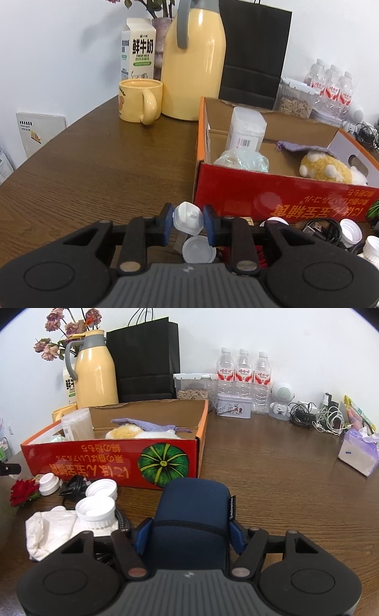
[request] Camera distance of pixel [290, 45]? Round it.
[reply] 0.53 meters
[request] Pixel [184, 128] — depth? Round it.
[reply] 0.41 meters
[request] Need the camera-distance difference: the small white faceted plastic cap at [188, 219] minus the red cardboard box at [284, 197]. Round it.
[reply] -0.05 meters
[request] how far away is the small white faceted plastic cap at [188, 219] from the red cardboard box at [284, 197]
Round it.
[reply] 0.11 meters
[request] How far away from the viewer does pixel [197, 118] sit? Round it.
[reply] 0.44 meters
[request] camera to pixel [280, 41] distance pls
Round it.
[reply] 0.43 meters
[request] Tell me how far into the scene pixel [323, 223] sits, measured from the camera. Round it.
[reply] 0.20 meters
